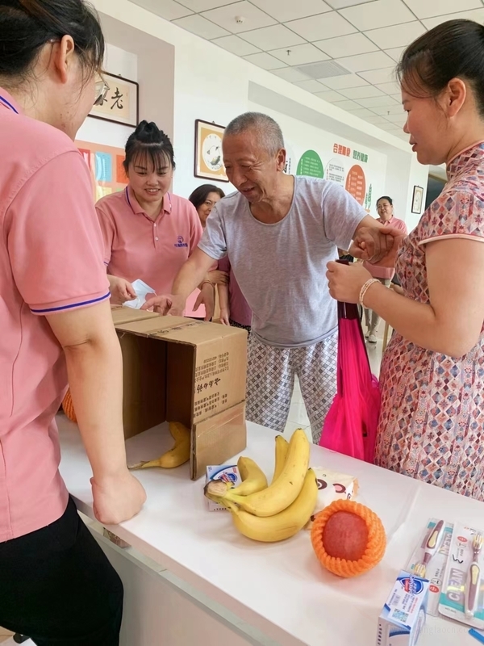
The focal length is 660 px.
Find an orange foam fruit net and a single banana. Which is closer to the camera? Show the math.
Orange foam fruit net: at (348, 539), depth ≈ 97.1 cm
Single banana: at (277, 488), depth ≈ 108.5 cm
Depths: 97.1 < 108.5
Closer to the camera: orange foam fruit net
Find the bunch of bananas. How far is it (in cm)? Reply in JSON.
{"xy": [273, 497], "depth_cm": 106.7}
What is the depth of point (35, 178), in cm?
88.2
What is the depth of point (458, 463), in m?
1.226
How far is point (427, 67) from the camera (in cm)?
114.8
